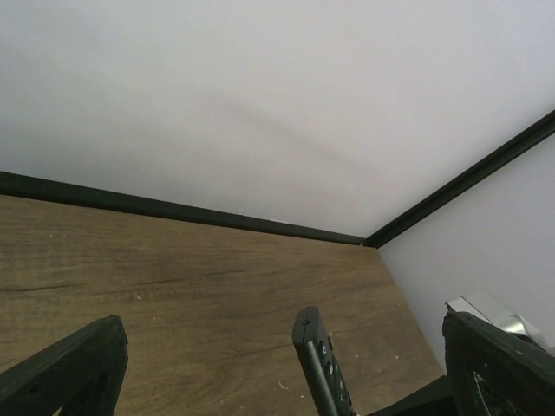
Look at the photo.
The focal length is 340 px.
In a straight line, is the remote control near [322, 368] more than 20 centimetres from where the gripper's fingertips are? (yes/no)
no
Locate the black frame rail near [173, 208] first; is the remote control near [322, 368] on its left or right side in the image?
right
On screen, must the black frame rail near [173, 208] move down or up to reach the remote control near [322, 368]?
down
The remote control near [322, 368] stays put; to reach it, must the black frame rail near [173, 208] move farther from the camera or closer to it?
closer
